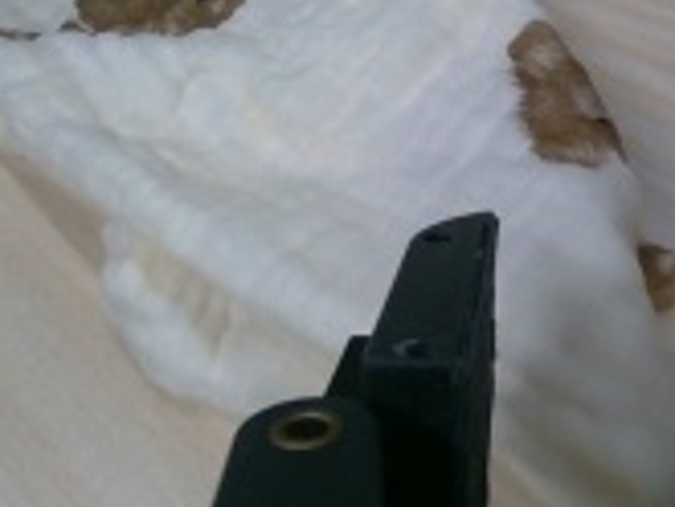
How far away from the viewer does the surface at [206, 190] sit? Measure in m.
About 0.184m from the camera.
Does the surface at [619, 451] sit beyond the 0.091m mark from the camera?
Yes
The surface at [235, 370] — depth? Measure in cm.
That's 16.6cm.
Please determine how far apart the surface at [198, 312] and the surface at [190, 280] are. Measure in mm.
It's about 7mm.
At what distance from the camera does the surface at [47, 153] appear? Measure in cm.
Maybe 20.8cm.
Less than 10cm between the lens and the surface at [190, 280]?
No
